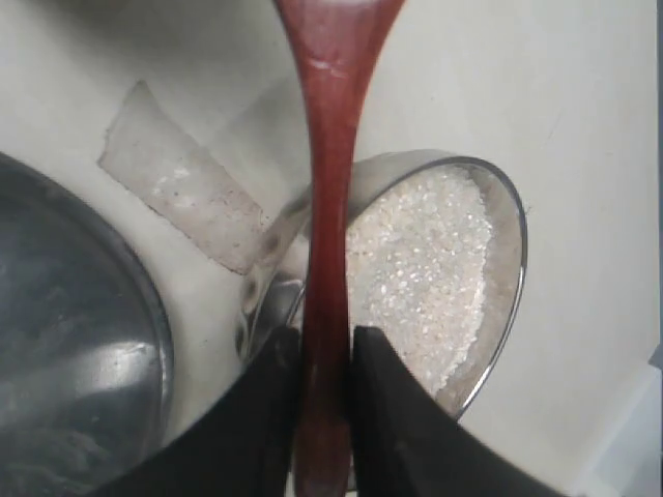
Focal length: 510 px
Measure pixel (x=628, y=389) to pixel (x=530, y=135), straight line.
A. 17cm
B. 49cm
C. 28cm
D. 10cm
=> B.
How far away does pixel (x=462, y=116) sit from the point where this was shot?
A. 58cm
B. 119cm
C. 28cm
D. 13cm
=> C.
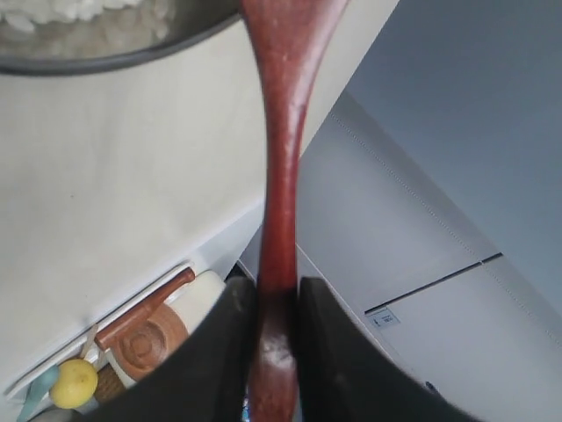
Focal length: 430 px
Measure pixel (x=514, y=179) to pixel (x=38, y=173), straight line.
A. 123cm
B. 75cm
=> B.
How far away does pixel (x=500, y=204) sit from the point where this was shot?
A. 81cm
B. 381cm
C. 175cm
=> A.
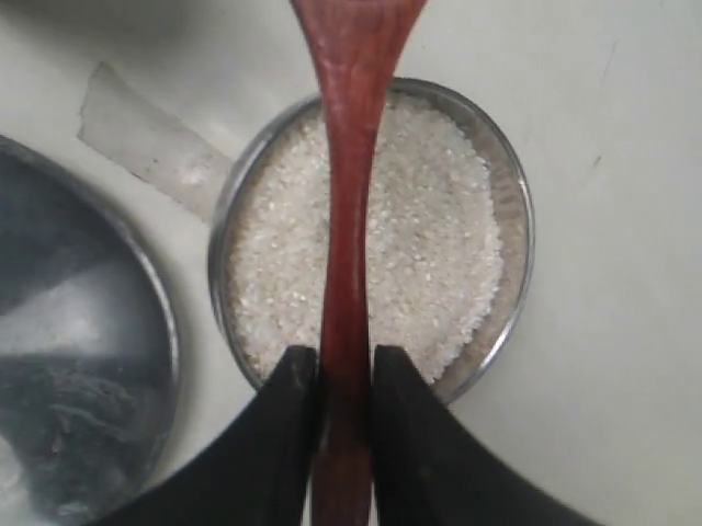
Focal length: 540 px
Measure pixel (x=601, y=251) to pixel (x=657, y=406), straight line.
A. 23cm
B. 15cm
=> B.
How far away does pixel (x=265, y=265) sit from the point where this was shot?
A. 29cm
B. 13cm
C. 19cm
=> C.
